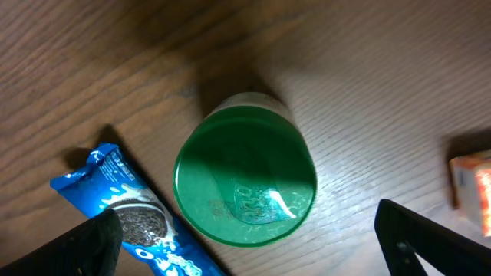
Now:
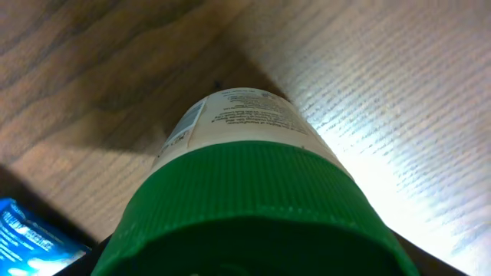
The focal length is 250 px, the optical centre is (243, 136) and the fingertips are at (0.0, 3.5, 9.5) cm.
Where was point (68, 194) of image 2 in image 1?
[146, 149]
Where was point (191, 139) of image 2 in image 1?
[227, 105]
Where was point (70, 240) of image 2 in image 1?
[142, 180]
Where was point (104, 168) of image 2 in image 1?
[172, 133]
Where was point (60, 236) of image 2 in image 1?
[138, 176]
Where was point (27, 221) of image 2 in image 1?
[123, 160]
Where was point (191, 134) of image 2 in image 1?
[227, 104]
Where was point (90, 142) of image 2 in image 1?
[167, 116]
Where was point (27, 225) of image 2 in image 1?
[123, 162]
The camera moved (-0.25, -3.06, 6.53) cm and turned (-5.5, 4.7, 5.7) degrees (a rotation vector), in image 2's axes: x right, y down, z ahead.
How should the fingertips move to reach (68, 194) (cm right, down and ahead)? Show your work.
In image 1: (146, 149)
Lens distortion: small
Without the rotation = (146, 149) rotated by (5.5, -4.7, -5.7) degrees = (123, 136)
Disparity in y = 136 − 194 = -58 px
Pixels from centre = 136 − 136 = 0 px
Depth = (focal length × move down − pixels from centre × move ahead) ÷ disparity = (250 × (-3.06) − 0 × 6.53) ÷ (-58) = (-765 − 0) ÷ (-58) = -765 ÷ (-58) = 13.2 cm
Right of the camera = (x − centre x) × depth ÷ focal length = (68 − 243) × 13.2 ÷ 250 = -9.2 cm
Down from the camera = (y − centre y) × depth ÷ focal length = (194 − 136) × 13.2 ÷ 250 = 3.1 cm
From the fingertips = (right, down, depth) − fingertips = (-9.2, 3.1, 13.2) − (0.0, 3.5, 9.5) = (-9.2, -0.4, 3.7) cm
Would the fingertips close on that exact spot? no
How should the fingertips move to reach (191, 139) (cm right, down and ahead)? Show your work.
In image 1: (227, 105)
Lens distortion: small
Without the rotation = (227, 105) rotated by (5.5, -4.7, -5.7) degrees = (202, 83)
Disparity in y = 83 − 139 = -56 px
Pixels from centre = 83 − 136 = -53 px
Depth = (focal length × move down − pixels from centre × move ahead) ÷ disparity = (250 × (-3.06) − (-53) × 6.53) ÷ (-56) = (-765 − (-346.09)) ÷ (-56) = -418.91 ÷ (-56) = 7.5 cm
Right of the camera = (x − centre x) × depth ÷ focal length = (191 − 243) × 7.5 ÷ 250 = -1.6 cm
Down from the camera = (y − centre y) × depth ÷ focal length = (139 − 136) × 7.5 ÷ 250 = 0.1 cm
From the fingertips = (right, down, depth) − fingertips = (-1.6, 0.1, 7.5) − (0.0, 3.5, 9.5) = (-1.6, -3.4, -2.0) cm
Would the fingertips close on that exact spot? no
